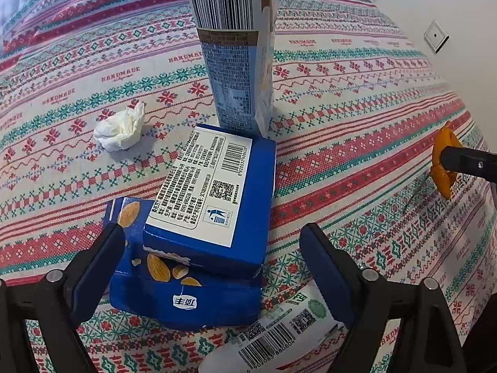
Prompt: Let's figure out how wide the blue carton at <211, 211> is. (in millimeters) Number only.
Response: 55

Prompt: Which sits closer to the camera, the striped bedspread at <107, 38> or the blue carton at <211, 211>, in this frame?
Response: blue carton

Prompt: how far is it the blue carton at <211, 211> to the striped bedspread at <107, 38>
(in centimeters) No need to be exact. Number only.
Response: 24

